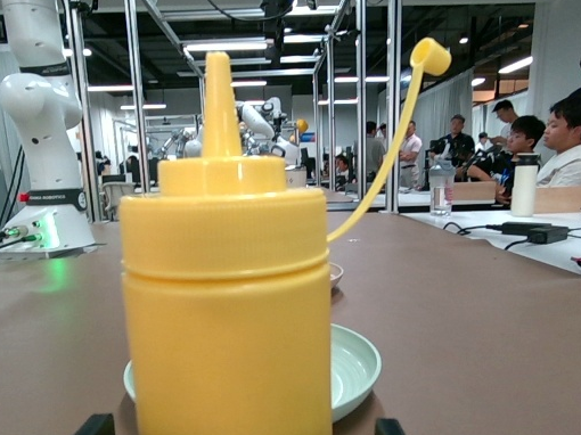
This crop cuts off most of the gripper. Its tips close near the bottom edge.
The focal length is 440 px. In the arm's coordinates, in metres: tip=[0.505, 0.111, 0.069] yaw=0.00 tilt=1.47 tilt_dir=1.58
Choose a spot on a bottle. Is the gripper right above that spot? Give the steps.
Bottle: at (228, 304)
Spot straight below the gripper: below the image
Gap right in the image ≈ 0.001 m
Gap up in the image ≈ -0.045 m (measured in the arm's xy plane; from this camera angle, the point appears above the landing spot)
Image right, in the arm's axes = (cos(yaw), sin(yaw)) = (cos(0.00), sin(0.00)) = (1.000, 0.000)
Image up, in the arm's axes = (-sin(yaw), cos(yaw)) = (0.000, 1.000)
Move = gap right * image right + gap up * image up = 0.001 * (1.000, 0.000) + (-0.045) * (0.000, 1.000) = (0.001, -0.045) m
New position = tip + move = (0.505, 0.111) + (0.001, -0.045) = (0.506, 0.066) m
Length of the move = sqrt(0.001^2 + (-0.045)^2) = 0.045 m
Lined up (within 0.02 m)? 0.045 >= 0.02, so no
